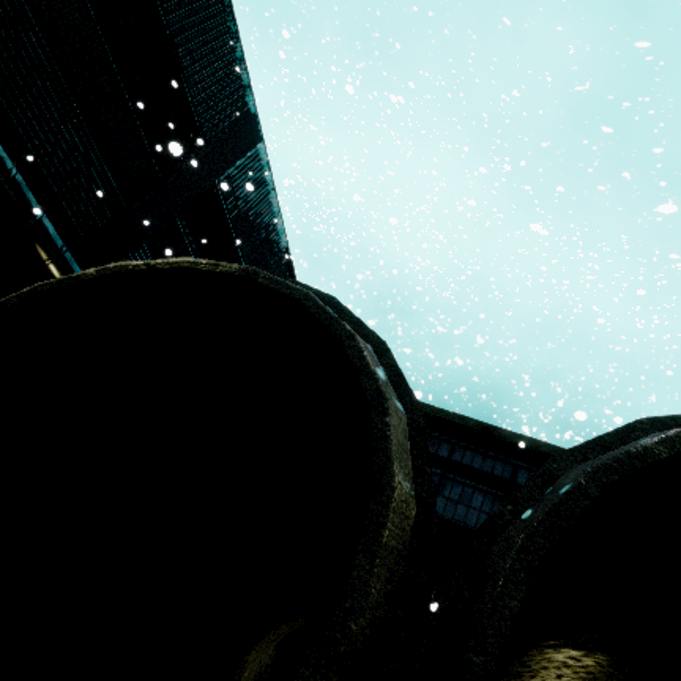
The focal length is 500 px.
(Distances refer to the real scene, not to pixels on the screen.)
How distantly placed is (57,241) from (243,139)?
7574 millimetres

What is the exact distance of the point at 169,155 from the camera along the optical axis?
1381cm

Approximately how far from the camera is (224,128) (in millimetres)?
15172

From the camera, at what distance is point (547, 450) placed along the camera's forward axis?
892cm

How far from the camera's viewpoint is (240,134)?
15546mm

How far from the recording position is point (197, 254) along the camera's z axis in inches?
620

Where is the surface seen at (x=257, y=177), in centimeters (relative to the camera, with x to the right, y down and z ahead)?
(-278, -559, 1727)

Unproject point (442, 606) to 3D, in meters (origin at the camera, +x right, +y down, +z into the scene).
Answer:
(0.26, 0.66, 1.27)

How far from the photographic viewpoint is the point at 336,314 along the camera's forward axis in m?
1.97

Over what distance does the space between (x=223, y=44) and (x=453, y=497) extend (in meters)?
13.3

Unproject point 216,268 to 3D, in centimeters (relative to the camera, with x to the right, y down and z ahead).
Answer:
(-49, -29, 206)

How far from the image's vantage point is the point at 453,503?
346 inches

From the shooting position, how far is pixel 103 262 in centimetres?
1258

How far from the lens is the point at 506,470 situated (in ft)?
29.7
